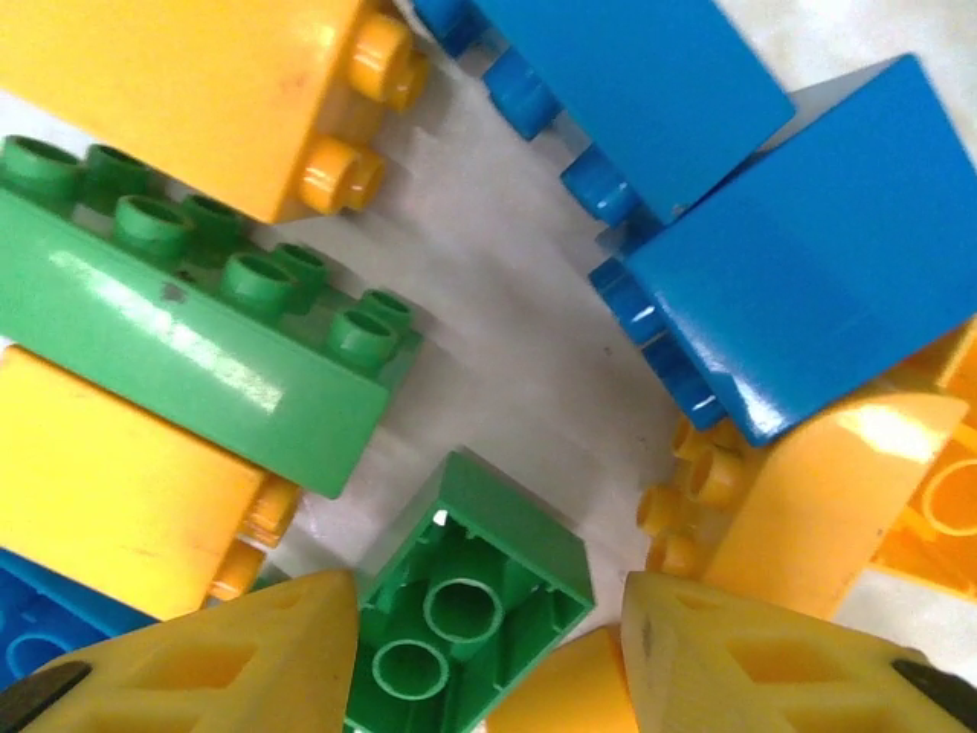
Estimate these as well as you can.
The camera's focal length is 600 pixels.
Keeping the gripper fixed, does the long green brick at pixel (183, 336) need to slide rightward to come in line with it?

yes

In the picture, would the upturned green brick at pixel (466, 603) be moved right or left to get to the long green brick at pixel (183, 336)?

left

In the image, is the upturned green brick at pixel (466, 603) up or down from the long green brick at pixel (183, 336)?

down

